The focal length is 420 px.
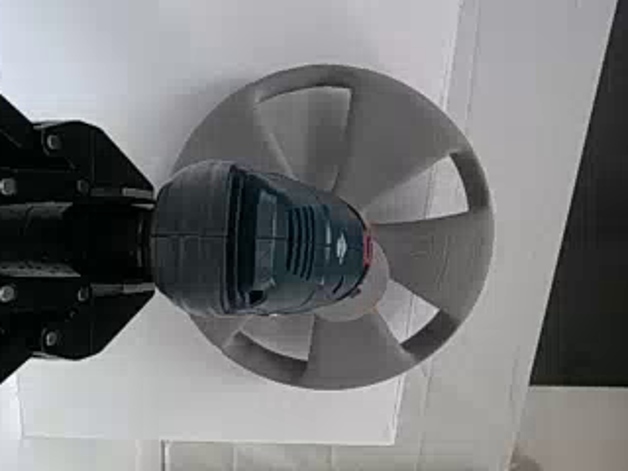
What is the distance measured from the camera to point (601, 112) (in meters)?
1.066

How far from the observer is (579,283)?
1.204 meters

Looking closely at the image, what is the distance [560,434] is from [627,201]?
78.4 centimetres

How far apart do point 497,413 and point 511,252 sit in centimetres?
47.6

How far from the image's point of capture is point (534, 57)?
38.73 inches

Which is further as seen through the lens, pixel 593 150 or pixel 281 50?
pixel 593 150

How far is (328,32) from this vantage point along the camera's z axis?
1.249 ft

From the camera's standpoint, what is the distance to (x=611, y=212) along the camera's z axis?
114.8 centimetres

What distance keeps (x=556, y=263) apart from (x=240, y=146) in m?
1.046

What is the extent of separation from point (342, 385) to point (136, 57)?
34.7 centimetres

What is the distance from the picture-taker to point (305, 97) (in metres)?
0.386

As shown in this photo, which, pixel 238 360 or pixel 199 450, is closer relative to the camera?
pixel 238 360

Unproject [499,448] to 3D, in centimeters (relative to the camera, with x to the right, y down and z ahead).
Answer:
(54.5, 62.5, 121.9)

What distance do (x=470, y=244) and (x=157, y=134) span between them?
292 mm

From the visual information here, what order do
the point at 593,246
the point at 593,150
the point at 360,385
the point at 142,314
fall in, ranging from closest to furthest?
the point at 360,385
the point at 142,314
the point at 593,150
the point at 593,246

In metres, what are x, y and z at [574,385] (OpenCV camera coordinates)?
(0.822, 0.475, 1.307)

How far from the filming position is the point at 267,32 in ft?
1.238

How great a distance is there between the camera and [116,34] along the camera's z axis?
369 millimetres

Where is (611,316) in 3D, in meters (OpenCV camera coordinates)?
(0.896, 0.245, 1.245)

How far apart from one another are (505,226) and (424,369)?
1.429 feet

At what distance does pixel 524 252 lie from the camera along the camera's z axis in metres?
1.089

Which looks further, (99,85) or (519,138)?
(519,138)

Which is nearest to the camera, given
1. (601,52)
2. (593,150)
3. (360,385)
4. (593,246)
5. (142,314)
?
(360,385)
